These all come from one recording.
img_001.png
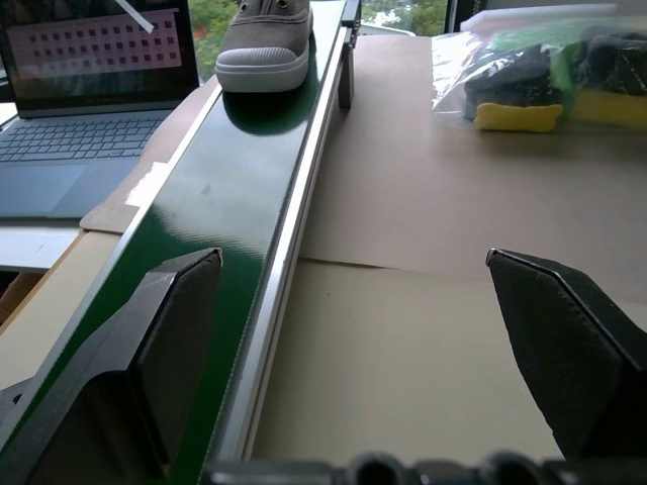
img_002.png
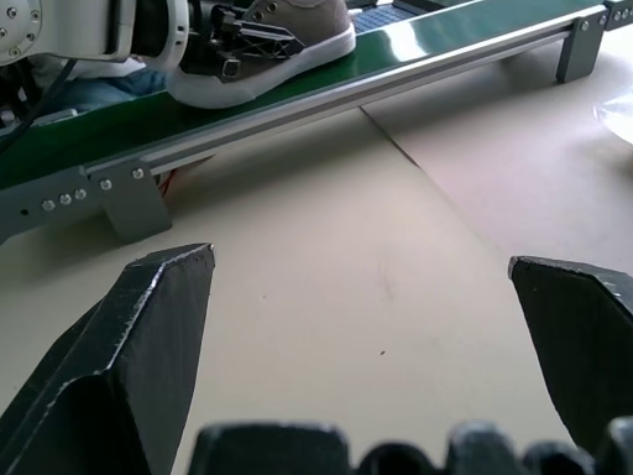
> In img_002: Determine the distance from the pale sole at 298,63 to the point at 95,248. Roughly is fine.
Straight line: 22 centimeters.
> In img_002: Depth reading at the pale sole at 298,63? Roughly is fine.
I'd say 41 centimeters.
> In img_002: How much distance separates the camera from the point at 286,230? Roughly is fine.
The point at 286,230 sits about 38 centimeters away.
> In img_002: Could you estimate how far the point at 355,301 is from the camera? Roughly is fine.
The point at 355,301 sits about 32 centimeters away.
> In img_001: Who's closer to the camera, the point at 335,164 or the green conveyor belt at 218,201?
Should be the green conveyor belt at 218,201.
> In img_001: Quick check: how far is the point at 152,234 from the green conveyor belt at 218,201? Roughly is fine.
Roughly 4 centimeters in a straight line.
